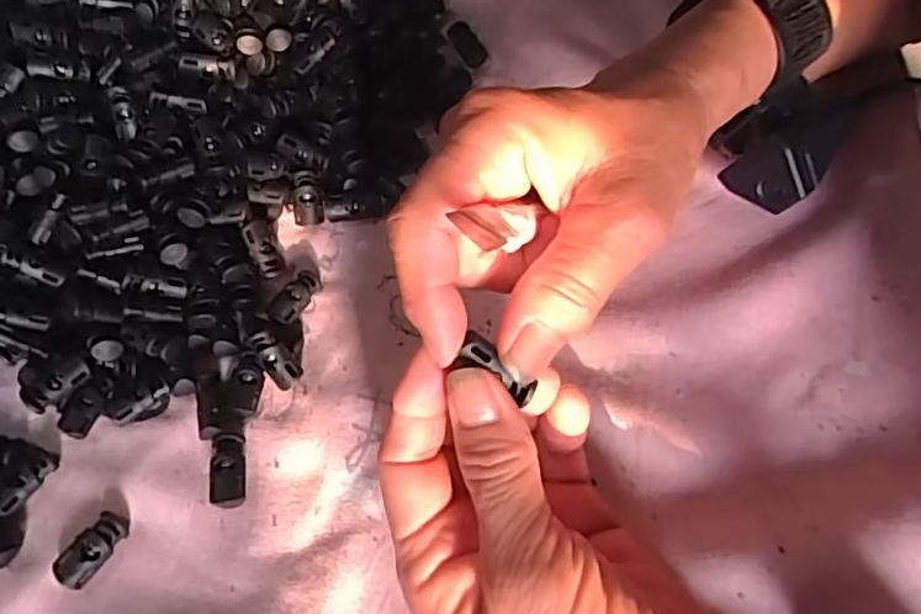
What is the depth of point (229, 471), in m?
0.268
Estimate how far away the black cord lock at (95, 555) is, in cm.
25.9
